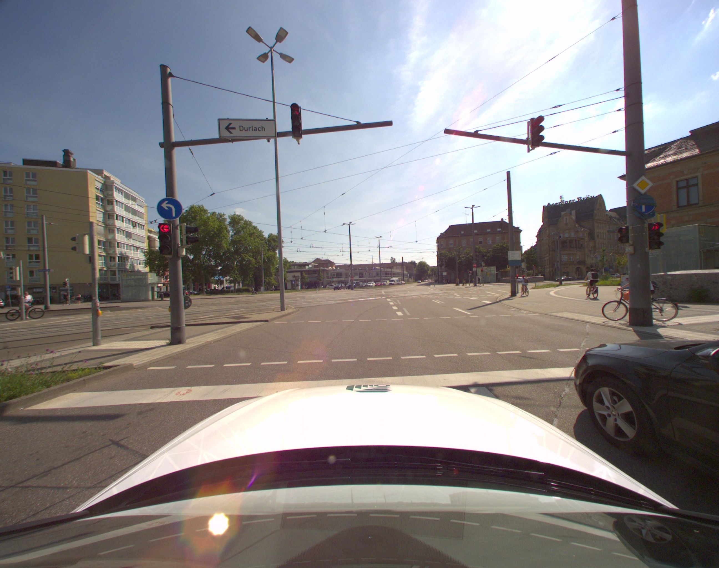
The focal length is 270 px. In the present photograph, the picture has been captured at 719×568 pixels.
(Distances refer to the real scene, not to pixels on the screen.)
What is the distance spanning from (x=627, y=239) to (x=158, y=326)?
1679 cm

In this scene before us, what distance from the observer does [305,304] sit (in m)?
20.2

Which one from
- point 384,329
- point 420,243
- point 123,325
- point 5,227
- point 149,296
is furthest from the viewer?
point 5,227

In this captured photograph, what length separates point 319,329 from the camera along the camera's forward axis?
9077 mm

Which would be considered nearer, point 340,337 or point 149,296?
point 340,337

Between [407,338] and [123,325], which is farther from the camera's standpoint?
[123,325]

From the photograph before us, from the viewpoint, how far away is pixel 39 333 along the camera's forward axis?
1069cm

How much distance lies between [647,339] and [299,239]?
22.9 meters

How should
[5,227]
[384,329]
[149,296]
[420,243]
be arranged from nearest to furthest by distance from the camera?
[384,329], [420,243], [149,296], [5,227]

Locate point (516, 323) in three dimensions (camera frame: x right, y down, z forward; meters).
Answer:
(5.40, 1.45, 9.59)

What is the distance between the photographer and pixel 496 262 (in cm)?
7679

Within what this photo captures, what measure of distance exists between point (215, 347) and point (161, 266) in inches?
2374

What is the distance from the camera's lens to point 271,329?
936cm

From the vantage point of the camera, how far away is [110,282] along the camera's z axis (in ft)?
169

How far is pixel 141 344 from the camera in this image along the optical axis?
7.37m

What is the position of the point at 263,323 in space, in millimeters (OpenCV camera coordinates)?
(-3965, 1608, 10565)

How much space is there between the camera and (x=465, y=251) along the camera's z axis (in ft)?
260

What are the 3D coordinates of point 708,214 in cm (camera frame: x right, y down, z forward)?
(2868, -556, 2240)

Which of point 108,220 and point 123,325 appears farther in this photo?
point 108,220

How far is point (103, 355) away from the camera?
6307 mm

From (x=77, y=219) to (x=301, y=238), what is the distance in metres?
50.1

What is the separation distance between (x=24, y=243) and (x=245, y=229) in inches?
1399

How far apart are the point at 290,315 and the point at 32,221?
203 feet
